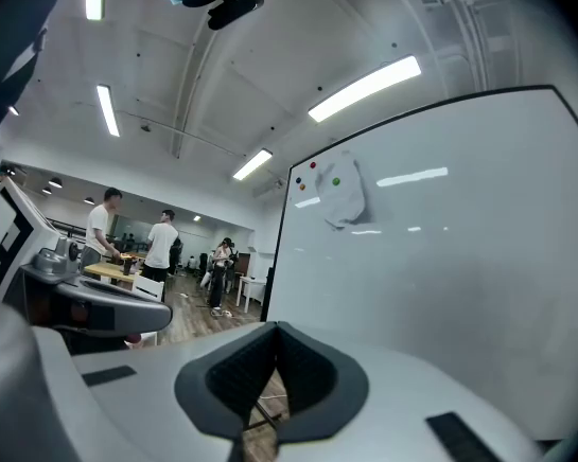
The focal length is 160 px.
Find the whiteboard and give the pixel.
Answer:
[442,248]

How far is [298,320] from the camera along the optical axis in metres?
0.566

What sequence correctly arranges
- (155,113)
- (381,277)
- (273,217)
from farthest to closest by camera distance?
(273,217) → (155,113) → (381,277)

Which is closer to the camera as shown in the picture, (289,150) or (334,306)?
(334,306)

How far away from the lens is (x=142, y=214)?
3.748m

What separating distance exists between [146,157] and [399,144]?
15.280 feet

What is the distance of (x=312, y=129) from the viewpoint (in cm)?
225.7

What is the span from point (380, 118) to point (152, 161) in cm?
458.1

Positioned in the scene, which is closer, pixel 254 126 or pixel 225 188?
pixel 254 126

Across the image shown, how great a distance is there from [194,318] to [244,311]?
3.738 feet

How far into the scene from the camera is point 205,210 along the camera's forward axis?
12.072ft

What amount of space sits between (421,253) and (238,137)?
333.8 centimetres

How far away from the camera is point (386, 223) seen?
1.410 feet

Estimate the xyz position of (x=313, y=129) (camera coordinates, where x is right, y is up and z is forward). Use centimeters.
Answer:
(38.8, 154.8, 225.5)

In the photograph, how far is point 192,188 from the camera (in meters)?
3.508

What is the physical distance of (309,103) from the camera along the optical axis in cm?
196.0

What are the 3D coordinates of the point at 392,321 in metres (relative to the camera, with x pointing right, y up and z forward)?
(0.270, -0.225, 0.337)

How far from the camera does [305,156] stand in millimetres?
2837
